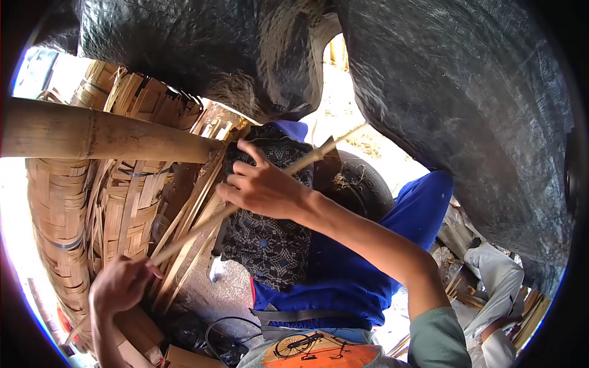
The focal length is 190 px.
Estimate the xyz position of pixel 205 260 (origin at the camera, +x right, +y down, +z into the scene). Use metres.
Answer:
(-0.300, 0.295, 0.568)

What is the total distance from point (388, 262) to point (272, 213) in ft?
0.637

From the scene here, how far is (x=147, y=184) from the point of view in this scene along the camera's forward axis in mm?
430

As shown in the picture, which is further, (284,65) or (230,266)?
(230,266)

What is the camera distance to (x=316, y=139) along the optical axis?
1.101 metres

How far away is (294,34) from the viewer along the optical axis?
0.447m

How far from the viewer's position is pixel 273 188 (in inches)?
10.01

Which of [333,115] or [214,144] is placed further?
[333,115]

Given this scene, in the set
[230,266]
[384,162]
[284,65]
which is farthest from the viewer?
[384,162]

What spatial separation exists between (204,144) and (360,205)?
589mm

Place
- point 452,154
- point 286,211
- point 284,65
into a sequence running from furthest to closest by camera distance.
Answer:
point 284,65 → point 452,154 → point 286,211

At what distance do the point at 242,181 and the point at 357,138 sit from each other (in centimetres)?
84.5

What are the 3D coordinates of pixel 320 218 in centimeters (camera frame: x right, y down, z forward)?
(4.1, 5.9, 25.8)

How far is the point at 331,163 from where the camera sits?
0.632 metres

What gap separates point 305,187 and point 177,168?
1.891 ft

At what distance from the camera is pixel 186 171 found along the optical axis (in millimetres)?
615

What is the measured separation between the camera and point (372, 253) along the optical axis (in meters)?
0.247

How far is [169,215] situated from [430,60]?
88.0 centimetres

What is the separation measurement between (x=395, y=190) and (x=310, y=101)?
0.601 metres

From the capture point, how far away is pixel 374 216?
65.8 centimetres

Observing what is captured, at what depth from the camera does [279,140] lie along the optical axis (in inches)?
16.73

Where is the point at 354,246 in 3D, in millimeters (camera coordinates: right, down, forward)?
(93, 103, 252)

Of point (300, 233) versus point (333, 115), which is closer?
point (300, 233)
